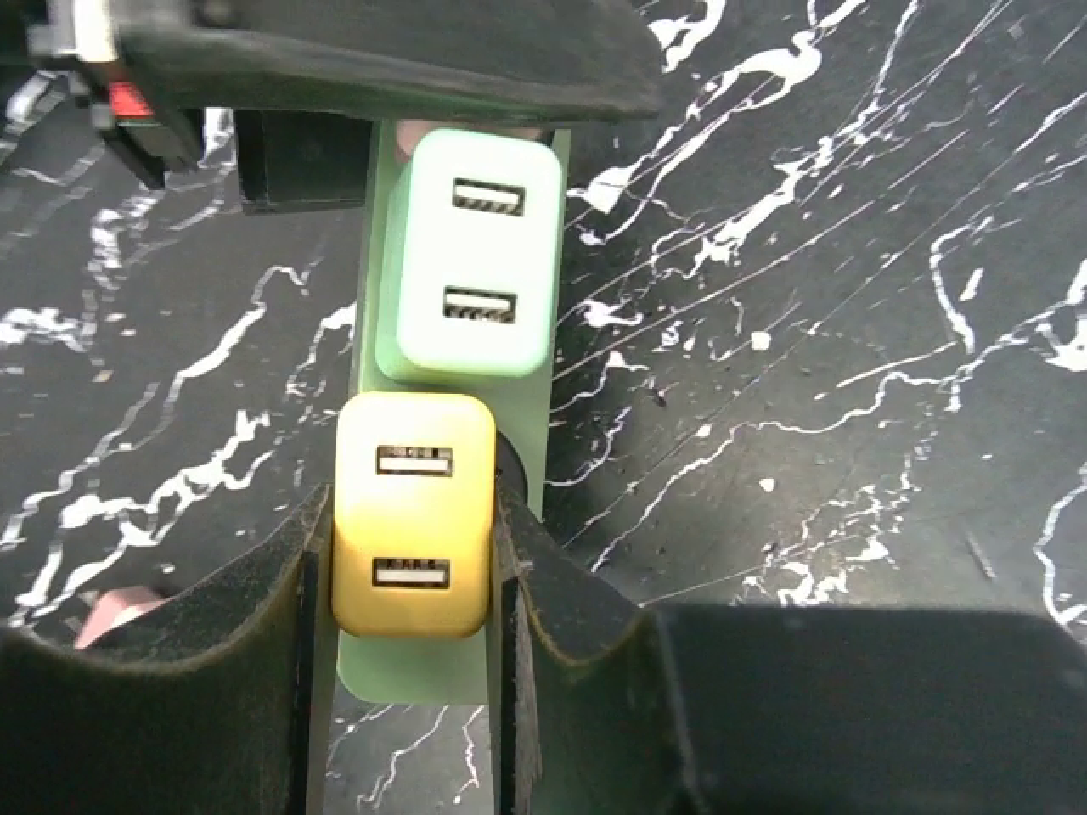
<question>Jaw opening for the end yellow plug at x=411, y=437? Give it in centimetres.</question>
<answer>2.6 centimetres</answer>
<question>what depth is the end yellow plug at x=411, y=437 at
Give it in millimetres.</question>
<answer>120 millimetres</answer>
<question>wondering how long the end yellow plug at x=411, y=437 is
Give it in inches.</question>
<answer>1.5 inches</answer>
